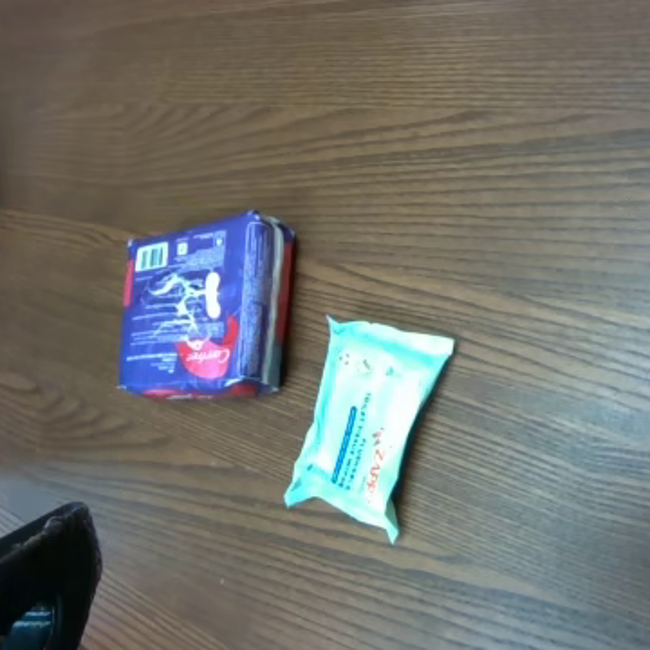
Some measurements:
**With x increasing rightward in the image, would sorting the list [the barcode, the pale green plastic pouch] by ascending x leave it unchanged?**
Yes.

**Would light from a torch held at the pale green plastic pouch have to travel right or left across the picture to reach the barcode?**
Left.

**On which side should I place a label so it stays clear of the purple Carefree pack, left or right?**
Right.

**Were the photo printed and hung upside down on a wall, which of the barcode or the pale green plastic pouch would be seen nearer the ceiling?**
The pale green plastic pouch.

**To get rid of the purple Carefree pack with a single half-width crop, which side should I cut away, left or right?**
Left.

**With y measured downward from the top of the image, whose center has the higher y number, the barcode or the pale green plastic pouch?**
The pale green plastic pouch.

